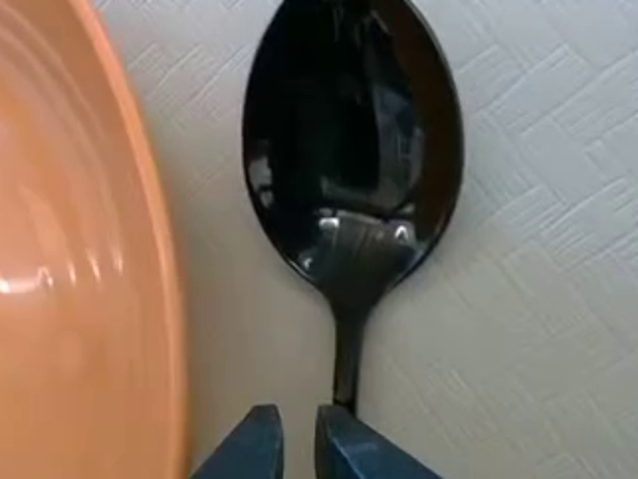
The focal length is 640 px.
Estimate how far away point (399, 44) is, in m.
0.11
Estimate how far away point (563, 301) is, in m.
0.11
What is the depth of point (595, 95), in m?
0.11
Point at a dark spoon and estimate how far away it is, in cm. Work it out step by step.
Location: (351, 107)
Opposite edges: (250, 194), (456, 194)
Apparent span = 456 - 250 = 206 px
True span ≈ 3.7 cm
Distance = focal length * true span / apparent span = 640 * 3.7 / 206 = 11.5 cm
